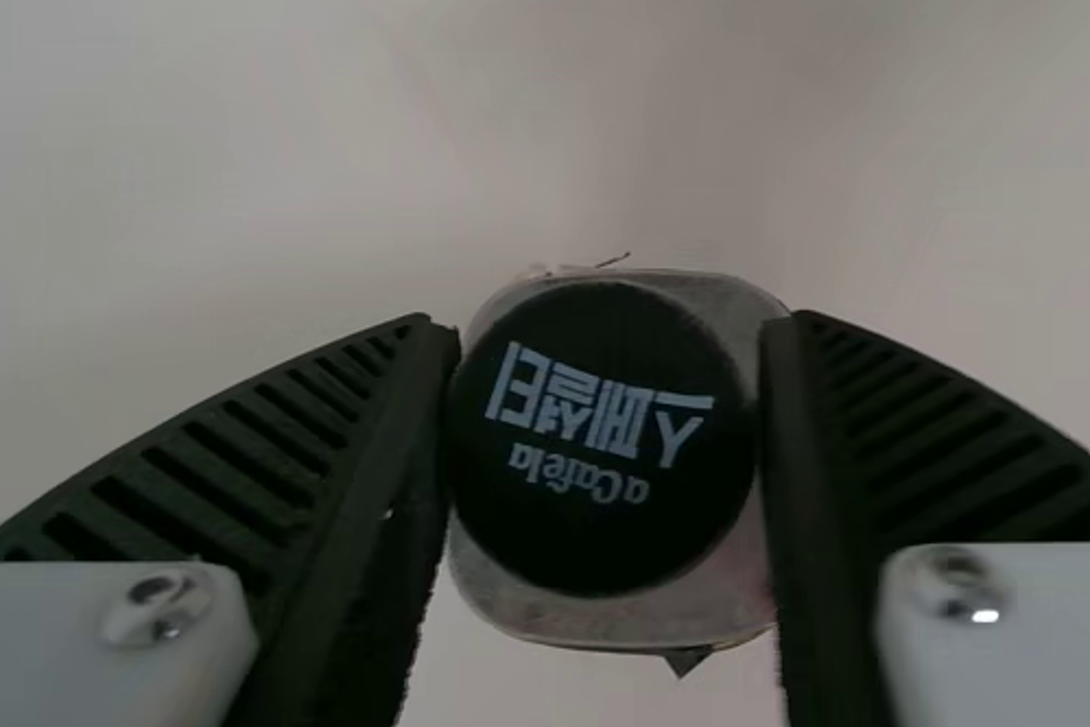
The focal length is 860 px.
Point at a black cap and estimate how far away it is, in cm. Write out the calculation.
Location: (597, 424)
Endpoints: (582, 281), (613, 592)
Size in the image = √((613 − 582)² + (592 − 281)²) = 313 px
Physical size ≈ 4.0 cm
Distance from the camera = focal length × physical size / size in the image = 860 × 4.0 / 313 = 11.0 cm
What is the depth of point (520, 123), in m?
0.287
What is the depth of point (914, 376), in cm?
10.4
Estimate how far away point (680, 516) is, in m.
0.108
